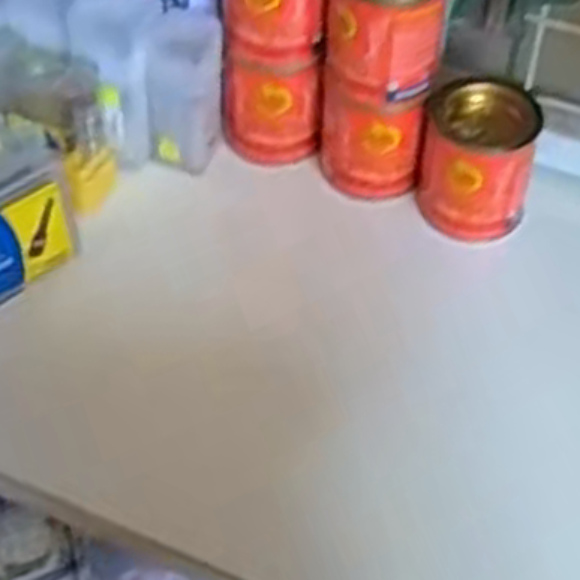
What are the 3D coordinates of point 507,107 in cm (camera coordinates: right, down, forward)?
(10.7, -9.0, 55.7)

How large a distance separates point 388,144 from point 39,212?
0.170m

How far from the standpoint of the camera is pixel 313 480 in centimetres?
61.6

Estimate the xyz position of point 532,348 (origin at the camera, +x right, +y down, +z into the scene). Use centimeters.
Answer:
(12.7, 3.1, 60.4)

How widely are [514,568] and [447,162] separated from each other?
0.213m

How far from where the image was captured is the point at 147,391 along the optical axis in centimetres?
58.4

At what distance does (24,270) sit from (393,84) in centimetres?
19.2

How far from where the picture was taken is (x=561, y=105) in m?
0.605

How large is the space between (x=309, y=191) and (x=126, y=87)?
113 mm

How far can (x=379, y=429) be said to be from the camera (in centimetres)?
61.1

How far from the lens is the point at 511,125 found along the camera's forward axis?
0.552 m

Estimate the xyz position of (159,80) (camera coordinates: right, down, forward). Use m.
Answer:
(-0.064, -0.103, 0.568)

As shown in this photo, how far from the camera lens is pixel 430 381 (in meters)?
0.606

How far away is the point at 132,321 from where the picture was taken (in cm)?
57.3

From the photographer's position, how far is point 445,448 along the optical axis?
2.005 ft

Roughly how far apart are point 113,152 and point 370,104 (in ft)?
0.442

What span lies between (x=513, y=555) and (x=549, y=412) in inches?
2.92

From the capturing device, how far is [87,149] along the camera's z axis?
0.578 meters
